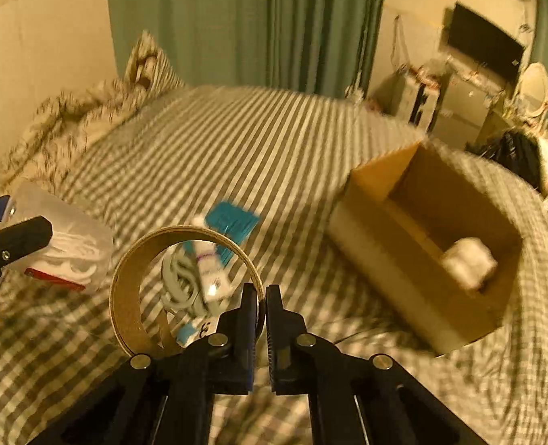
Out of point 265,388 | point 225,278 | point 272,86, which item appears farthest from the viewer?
point 272,86

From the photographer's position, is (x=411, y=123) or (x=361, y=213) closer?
(x=361, y=213)

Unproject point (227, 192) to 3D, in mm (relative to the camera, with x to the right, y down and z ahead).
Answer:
(-69, -44, 367)

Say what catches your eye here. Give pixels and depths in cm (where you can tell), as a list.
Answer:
- tape ring (131, 287)
- open box (421, 246): 18.7 cm
- tube (208, 263): 28.0 cm
- blue card (232, 222): 32.9 cm

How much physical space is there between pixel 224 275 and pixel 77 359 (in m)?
0.19

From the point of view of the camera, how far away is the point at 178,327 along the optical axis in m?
0.24

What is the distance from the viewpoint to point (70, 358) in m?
0.14

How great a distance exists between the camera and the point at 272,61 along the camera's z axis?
1870mm

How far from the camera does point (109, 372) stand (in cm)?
14.7

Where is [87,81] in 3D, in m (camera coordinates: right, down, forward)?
(-0.563, -0.443, 0.510)

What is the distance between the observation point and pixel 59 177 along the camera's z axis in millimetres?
363

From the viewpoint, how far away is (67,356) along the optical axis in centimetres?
13.5

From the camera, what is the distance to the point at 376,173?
0.28 meters

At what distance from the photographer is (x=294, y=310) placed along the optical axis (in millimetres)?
246

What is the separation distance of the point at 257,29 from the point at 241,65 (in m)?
0.43

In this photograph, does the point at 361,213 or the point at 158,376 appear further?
the point at 361,213

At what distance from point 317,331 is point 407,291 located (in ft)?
0.32

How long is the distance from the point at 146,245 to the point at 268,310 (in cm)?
7.2
